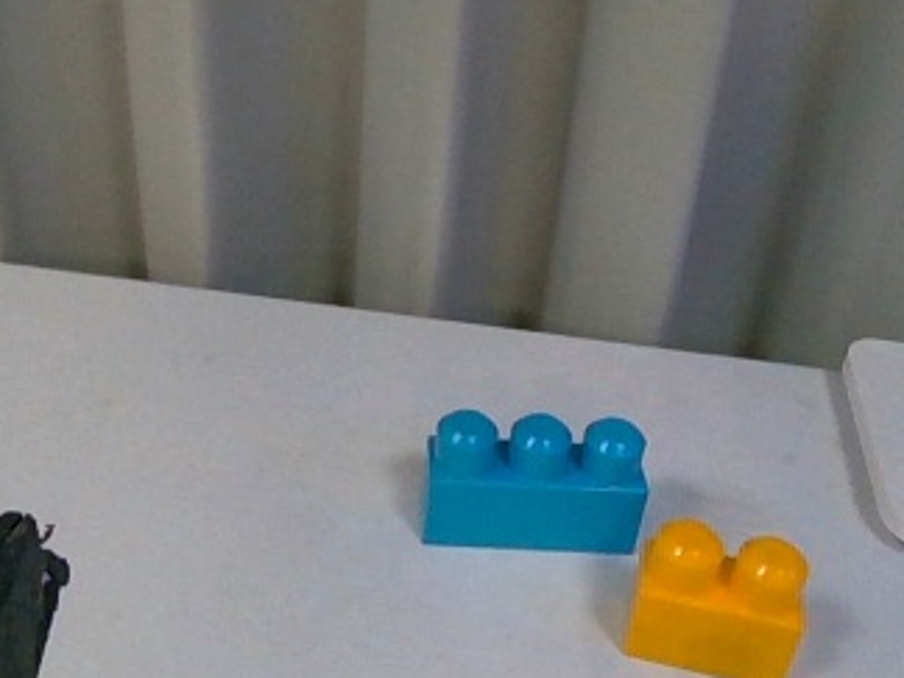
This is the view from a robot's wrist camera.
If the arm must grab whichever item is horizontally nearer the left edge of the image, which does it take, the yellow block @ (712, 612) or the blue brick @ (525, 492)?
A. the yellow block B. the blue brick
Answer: B. the blue brick
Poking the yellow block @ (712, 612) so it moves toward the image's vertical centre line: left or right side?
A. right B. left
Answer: A. right
